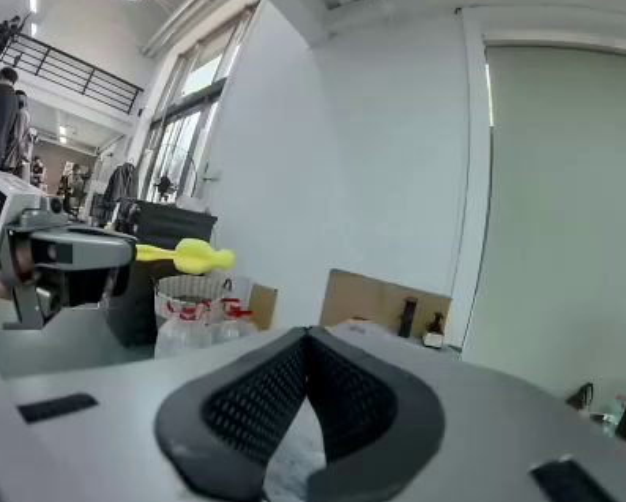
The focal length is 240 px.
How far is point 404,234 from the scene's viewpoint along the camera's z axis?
3.706ft

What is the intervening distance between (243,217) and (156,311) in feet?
3.02

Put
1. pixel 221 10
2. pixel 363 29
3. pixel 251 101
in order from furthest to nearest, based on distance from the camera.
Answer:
pixel 221 10 > pixel 251 101 > pixel 363 29

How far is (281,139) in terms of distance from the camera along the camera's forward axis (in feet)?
5.33

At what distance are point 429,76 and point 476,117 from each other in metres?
0.40

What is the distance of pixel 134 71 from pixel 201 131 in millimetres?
4256

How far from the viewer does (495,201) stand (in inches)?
41.02

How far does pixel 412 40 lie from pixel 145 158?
5.12 m

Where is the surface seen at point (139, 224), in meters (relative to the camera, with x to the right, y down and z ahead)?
(-0.930, -0.116, 1.103)

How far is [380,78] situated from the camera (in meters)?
1.22

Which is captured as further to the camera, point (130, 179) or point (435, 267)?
point (130, 179)

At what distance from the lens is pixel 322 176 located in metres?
1.41

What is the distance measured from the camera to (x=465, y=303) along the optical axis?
3.079 ft

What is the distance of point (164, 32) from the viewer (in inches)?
143.11

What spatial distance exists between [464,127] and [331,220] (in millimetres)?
873

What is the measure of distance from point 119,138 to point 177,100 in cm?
260.3

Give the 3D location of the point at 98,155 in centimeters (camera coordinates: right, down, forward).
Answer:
(-578.6, -236.1, 472.1)

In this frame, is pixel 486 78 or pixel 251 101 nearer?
pixel 486 78

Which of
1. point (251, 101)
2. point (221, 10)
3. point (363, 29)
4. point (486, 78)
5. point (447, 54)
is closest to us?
point (486, 78)

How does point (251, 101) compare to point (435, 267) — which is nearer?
point (435, 267)

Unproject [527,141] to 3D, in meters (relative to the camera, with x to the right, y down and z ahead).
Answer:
(1.167, -0.549, 0.935)

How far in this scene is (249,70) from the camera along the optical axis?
197.3cm

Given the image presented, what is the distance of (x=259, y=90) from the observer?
1838 mm
